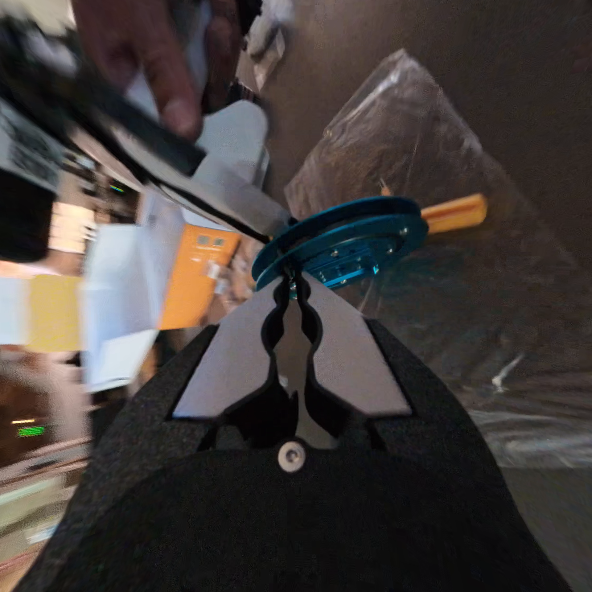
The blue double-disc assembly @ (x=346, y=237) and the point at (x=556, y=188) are 12 cm apart.
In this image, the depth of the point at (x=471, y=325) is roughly 16 cm.
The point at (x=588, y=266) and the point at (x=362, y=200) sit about 12 cm from each other.
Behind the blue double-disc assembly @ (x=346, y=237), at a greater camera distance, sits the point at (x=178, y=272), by 29 cm.
